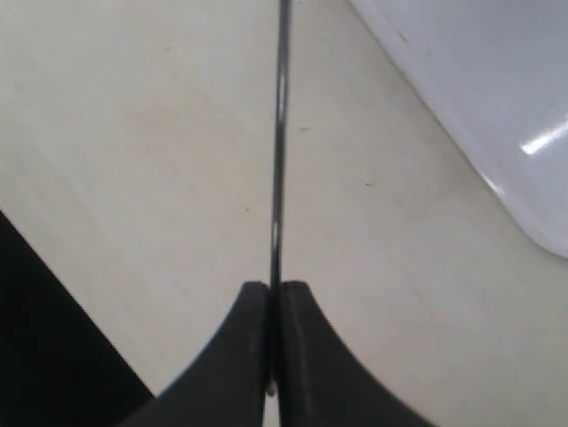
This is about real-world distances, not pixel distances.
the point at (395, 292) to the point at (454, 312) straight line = 1.1 inches.
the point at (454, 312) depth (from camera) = 9.3 inches.
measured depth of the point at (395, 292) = 9.4 inches.
